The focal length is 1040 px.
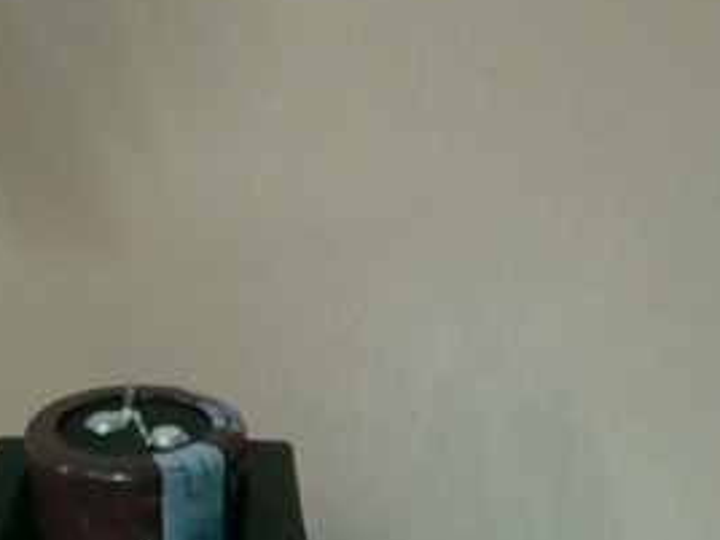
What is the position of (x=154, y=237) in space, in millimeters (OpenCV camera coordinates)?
(-52, -8, 259)

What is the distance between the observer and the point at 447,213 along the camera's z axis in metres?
0.27

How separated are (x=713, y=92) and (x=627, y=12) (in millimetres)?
30

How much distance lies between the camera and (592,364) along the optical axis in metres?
0.28

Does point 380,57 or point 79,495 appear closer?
point 79,495

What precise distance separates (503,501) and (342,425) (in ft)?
0.15

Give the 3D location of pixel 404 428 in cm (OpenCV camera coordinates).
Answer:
(1.0, 4.0, 28.1)

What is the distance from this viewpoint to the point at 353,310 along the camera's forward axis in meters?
0.27

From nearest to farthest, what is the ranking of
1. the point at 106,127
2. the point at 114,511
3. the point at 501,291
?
the point at 114,511
the point at 106,127
the point at 501,291

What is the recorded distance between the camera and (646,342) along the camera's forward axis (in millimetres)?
282

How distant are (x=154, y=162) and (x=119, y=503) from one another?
5.33 inches

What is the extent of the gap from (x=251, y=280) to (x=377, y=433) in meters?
0.05

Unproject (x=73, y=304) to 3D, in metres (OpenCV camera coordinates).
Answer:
(-0.073, 0.009, 0.261)

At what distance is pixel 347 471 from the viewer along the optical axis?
28.2 cm

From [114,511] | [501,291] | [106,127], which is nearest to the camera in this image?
[114,511]

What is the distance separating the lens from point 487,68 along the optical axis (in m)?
0.26

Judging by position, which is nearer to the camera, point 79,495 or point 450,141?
point 79,495

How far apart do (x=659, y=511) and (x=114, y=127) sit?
17.4 centimetres

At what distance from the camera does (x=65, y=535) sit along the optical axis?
0.447 feet

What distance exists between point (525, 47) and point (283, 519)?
15.4 cm

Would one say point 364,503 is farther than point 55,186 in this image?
Yes

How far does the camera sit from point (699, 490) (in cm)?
29.5

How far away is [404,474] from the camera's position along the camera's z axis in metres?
0.28
